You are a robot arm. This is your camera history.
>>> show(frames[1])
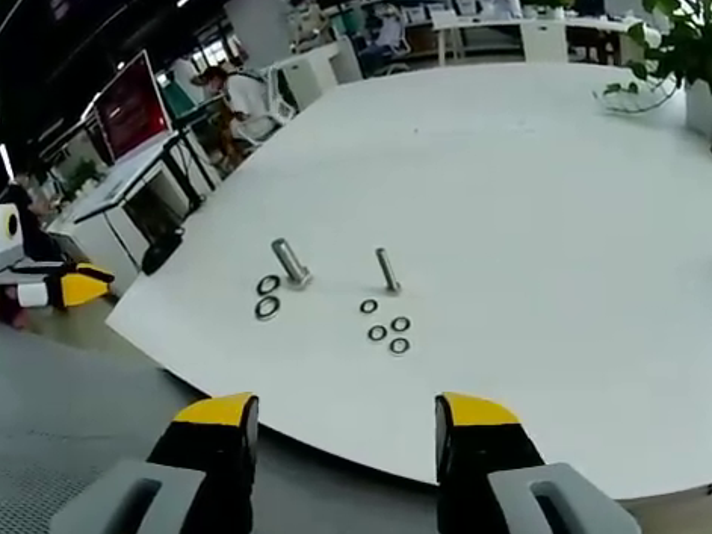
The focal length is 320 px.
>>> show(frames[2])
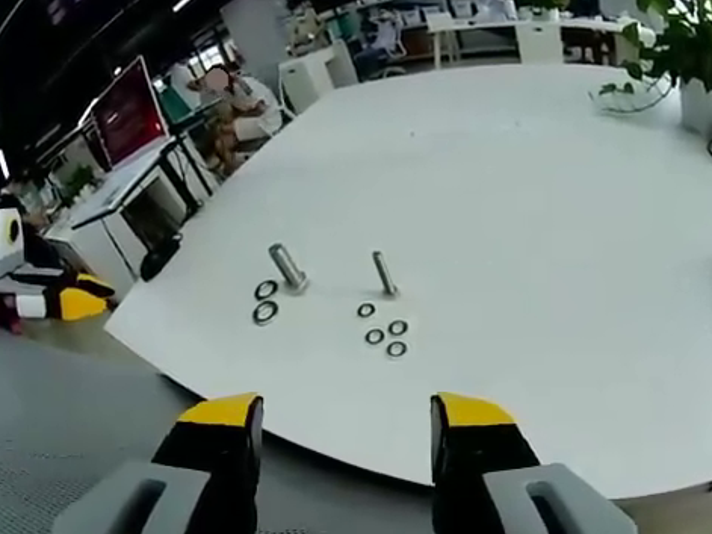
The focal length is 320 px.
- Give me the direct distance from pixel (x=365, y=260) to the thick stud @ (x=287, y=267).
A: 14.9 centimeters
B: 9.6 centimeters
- B
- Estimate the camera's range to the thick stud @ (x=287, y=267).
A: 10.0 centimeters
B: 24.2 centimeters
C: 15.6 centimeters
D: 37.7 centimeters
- D
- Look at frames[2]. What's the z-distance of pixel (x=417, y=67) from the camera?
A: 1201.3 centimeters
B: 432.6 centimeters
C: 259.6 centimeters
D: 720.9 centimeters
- B
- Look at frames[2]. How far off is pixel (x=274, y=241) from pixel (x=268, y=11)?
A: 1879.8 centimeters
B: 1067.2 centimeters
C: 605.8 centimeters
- C
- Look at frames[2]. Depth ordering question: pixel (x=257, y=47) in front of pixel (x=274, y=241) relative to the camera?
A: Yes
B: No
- B
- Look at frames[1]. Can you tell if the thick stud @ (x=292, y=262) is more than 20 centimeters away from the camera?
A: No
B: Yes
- B
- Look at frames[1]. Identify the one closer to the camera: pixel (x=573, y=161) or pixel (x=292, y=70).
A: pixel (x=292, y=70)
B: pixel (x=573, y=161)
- B
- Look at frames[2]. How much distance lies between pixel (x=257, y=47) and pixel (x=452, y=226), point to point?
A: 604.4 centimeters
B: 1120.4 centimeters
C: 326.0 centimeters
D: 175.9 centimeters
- A
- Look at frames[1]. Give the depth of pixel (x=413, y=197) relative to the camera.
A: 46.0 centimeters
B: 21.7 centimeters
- A
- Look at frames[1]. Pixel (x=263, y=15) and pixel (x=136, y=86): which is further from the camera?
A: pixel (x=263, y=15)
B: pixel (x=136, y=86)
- A
